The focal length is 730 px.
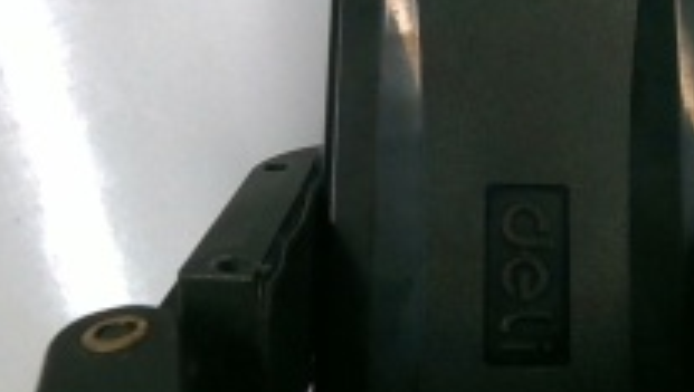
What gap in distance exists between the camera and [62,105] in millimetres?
120

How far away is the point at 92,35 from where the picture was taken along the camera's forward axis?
12.1 centimetres

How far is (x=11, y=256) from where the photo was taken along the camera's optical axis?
0.388 feet

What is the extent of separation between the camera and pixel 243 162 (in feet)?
0.385

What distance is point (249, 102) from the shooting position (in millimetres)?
118

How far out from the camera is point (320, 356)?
7.5 cm

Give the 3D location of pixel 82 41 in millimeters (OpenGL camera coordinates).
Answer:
(-42, 25, -121)

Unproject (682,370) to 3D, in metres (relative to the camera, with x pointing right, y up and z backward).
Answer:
(0.033, -0.017, -0.070)

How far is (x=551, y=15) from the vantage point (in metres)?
0.074

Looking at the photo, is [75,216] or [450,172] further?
[75,216]

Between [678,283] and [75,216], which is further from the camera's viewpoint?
[75,216]

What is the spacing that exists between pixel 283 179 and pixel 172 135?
0.134 ft

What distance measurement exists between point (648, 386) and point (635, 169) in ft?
0.071

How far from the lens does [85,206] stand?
118 millimetres

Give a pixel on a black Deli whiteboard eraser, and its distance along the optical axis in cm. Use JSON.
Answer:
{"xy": [524, 82], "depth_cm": 7.4}

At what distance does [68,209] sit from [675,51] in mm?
91
